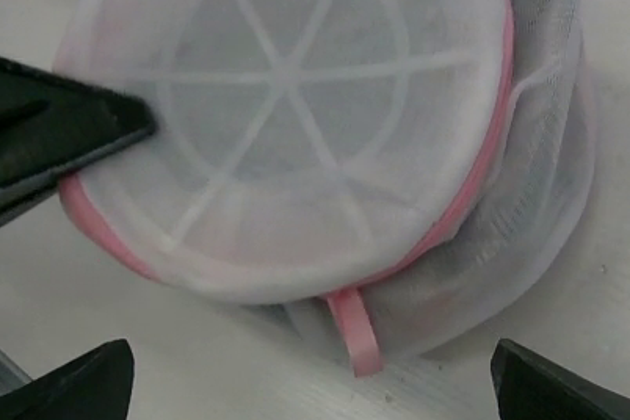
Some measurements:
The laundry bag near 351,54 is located 4.1 in from the end effector's fingertips.
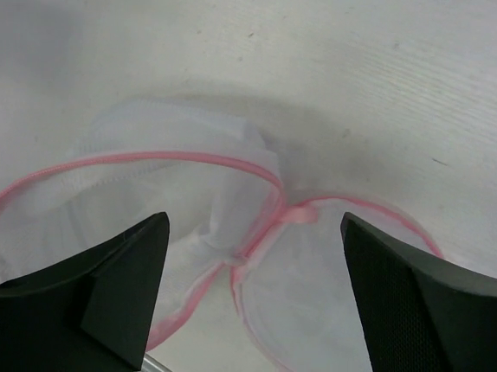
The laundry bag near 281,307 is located 6.2 in from the end effector's fingertips.
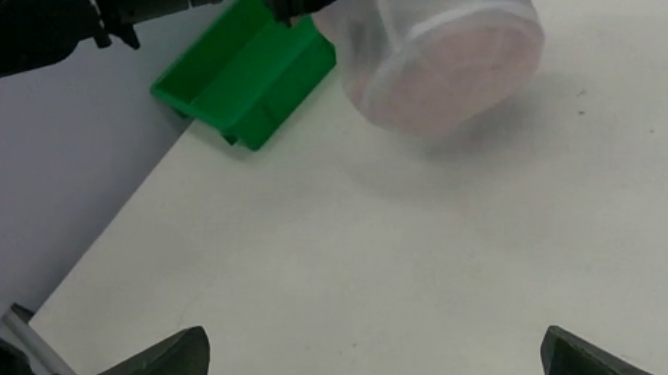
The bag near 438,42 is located 14.2 in from the end effector's fingertips.
